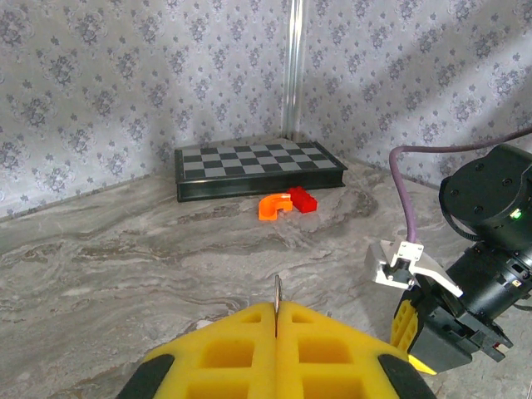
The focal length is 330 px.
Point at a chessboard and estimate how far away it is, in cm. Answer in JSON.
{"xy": [214, 172], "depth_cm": 65.8}
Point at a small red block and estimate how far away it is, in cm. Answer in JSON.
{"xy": [303, 201], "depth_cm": 61.0}
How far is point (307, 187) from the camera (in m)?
0.69
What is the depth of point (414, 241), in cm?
28.3
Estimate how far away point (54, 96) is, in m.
0.57
